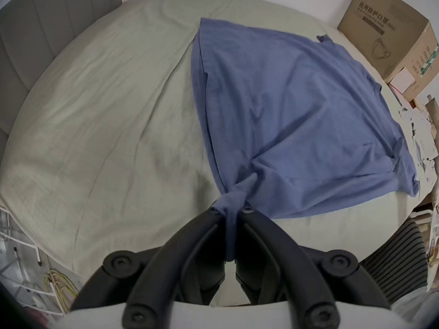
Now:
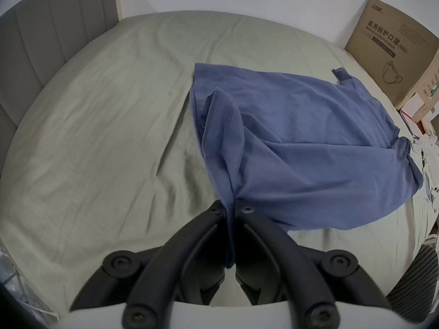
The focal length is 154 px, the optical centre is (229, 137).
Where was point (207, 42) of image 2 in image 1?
[206, 13]
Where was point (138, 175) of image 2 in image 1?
[150, 89]
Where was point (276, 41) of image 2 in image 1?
[267, 14]
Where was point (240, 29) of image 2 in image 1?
[235, 5]
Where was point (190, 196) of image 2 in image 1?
[191, 99]
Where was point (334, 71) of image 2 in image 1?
[318, 37]
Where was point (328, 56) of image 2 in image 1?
[316, 29]
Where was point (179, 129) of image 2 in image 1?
[184, 62]
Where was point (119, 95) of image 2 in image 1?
[134, 47]
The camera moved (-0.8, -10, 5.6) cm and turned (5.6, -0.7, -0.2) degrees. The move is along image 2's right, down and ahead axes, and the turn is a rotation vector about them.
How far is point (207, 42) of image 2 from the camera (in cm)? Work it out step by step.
Same point in image 1: (206, 13)
Lens distortion: too large to triangulate
Estimated depth ≈ 37.9 cm
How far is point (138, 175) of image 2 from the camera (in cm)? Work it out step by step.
Same point in image 1: (150, 89)
Lens distortion: too large to triangulate
Estimated depth ≈ 16.4 cm
